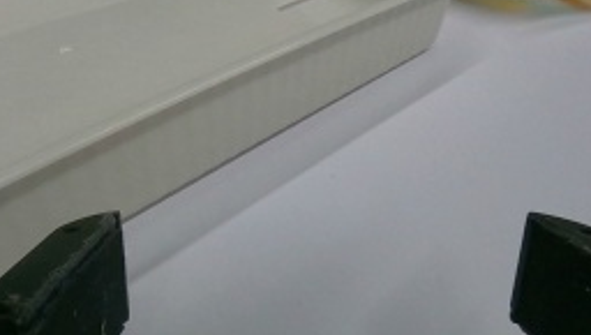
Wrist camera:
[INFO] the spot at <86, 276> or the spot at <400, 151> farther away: The spot at <400, 151>
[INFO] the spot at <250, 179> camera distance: 0.182 meters
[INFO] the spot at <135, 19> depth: 0.248 meters
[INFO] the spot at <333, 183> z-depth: 0.184 meters
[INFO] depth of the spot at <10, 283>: 0.066 meters
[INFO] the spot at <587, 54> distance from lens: 0.267 meters
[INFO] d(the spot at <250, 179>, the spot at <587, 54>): 0.197 meters
